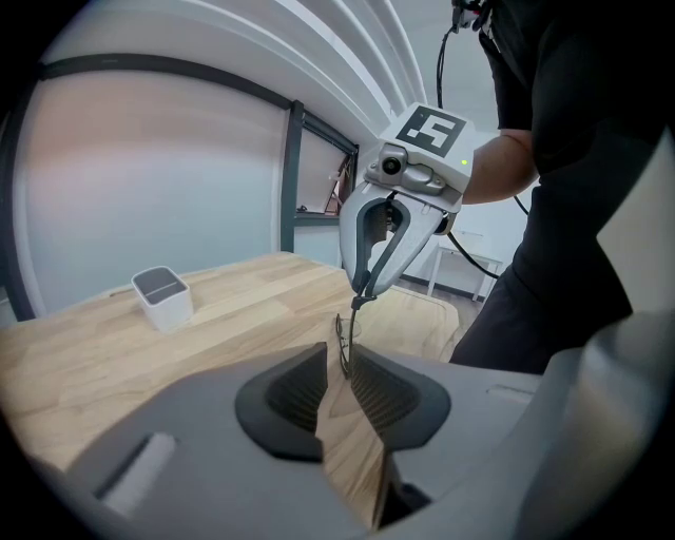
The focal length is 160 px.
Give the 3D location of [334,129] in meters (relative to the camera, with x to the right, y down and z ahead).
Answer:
(-0.004, -1.358, 1.267)

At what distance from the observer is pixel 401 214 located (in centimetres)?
14.2

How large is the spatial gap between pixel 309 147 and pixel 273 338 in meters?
1.599

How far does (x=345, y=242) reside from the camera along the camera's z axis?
0.147m

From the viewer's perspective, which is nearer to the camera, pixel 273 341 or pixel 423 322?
pixel 273 341

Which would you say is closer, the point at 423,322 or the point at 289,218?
the point at 423,322

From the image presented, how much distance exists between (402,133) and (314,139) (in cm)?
157.5

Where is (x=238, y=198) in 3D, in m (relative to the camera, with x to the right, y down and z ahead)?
(-0.618, -0.440, 0.881)

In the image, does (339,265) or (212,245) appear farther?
(339,265)

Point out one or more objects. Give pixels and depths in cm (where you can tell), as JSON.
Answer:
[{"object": "worktop", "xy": [222, 327], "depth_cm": 25.4}, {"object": "white container", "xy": [161, 296]}, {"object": "glasses", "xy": [344, 335]}]

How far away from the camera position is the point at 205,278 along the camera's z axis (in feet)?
1.409

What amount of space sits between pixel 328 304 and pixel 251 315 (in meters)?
0.178

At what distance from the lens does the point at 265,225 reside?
1.106 m

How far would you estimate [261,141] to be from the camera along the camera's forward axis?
853 mm

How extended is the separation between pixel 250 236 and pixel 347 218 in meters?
1.080

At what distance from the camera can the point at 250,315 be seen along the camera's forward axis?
0.302 metres

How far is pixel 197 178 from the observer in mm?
634

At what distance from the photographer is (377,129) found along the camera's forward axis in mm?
1336
